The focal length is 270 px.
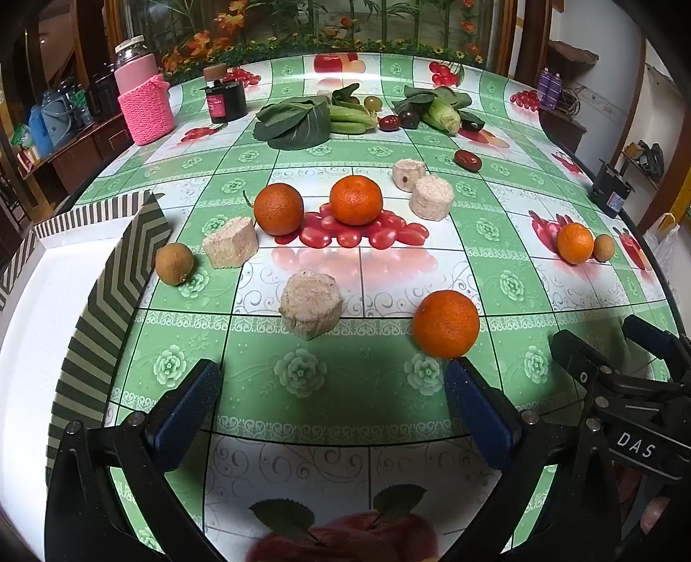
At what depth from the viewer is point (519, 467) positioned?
4.2 cm

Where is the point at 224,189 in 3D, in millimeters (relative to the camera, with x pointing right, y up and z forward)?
(-88, 76, 195)

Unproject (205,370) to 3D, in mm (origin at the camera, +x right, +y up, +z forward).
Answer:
(-52, -36, 96)

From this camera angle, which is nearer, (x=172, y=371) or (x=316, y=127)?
(x=172, y=371)

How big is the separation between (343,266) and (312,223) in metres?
0.040

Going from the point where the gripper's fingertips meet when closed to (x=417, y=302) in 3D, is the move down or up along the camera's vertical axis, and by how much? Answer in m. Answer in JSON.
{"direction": "up", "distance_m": 0.025}

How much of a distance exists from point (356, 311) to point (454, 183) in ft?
0.493

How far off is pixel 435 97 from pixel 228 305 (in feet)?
1.117

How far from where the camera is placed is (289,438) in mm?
94

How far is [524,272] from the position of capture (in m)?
0.144

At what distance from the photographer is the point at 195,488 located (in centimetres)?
7.6

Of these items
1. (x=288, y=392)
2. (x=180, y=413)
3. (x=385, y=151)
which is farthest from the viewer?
(x=385, y=151)

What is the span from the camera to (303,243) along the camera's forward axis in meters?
0.157

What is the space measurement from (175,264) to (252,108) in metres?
0.337

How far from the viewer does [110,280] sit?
0.102 meters

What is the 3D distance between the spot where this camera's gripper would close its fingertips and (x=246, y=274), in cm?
6.4

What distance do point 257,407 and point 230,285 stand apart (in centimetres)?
6.8

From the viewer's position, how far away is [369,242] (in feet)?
0.515

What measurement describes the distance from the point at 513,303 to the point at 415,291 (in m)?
0.064

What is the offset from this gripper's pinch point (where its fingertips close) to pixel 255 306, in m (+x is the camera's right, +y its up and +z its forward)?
(-0.039, 0.023, 0.002)

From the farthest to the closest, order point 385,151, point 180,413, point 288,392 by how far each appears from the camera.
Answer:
1. point 385,151
2. point 288,392
3. point 180,413

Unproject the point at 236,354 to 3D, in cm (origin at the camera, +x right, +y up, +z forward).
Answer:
(-4.6, -3.4, 11.7)

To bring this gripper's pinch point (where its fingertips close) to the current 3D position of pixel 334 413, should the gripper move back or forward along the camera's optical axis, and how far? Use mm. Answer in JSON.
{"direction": "back", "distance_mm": 29}

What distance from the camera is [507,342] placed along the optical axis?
0.383 ft

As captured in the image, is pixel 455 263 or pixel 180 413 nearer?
pixel 180 413

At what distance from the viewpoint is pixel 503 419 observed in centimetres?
6.2

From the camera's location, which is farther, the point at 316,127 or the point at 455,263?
the point at 316,127
